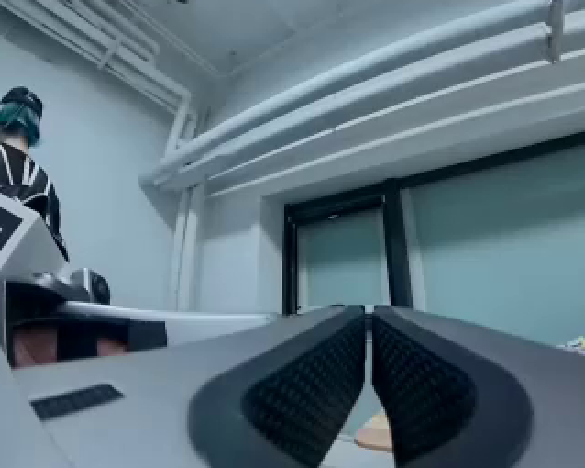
The image puts pixel (536,320) at a depth of 40.7 in.
The actual distance between pixel (536,320) and pixel (340,87) is close to 58.9 in.
Between pixel (562,329) and pixel (499,202), the nearer to the camera turns out to be pixel (562,329).
Pixel (195,15) appears at a camera distance of 77.4 in.
The distance from the camera to pixel (309,54) minus the distance to pixel (340,87) comes out to 28.7 in.
The distance between the lens and pixel (309,92) is 46.2 in.
